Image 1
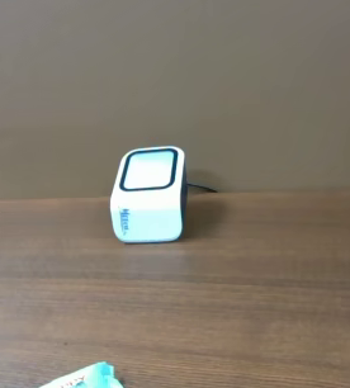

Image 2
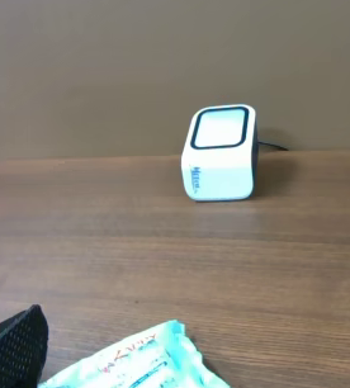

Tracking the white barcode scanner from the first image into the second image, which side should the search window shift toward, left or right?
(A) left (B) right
(B)
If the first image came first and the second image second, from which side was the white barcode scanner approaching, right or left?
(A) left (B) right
(A)
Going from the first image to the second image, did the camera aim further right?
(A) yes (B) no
(B)
